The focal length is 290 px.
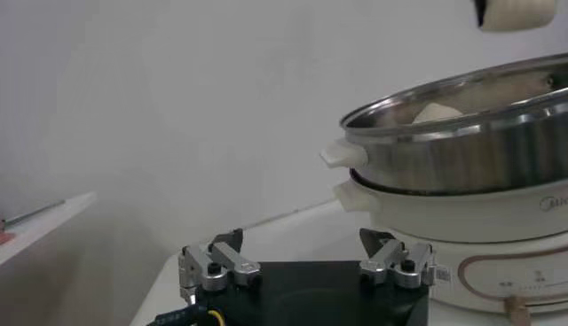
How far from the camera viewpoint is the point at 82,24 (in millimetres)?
558

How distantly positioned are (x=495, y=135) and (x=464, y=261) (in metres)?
0.124

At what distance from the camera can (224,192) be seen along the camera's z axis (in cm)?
67.3

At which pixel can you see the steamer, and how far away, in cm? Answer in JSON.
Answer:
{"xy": [461, 151], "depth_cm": 24.4}

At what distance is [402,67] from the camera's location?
2.111 feet

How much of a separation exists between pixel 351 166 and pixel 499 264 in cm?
16.3

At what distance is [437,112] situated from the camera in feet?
1.341

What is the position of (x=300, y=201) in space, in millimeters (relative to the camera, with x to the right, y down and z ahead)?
(32, 85, 698)

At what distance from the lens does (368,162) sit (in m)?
0.317

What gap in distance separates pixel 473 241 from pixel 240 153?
48.6 cm

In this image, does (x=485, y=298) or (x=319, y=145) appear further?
(x=319, y=145)

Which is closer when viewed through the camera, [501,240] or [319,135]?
[501,240]

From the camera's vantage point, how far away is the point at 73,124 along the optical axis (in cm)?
59.8

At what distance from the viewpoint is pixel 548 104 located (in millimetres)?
217

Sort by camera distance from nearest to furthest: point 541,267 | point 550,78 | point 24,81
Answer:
point 541,267, point 550,78, point 24,81

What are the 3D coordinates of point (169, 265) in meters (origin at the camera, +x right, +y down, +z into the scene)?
(-0.258, 0.218, 0.636)

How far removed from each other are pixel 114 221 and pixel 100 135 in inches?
7.67

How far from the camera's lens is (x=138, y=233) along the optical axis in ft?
2.208
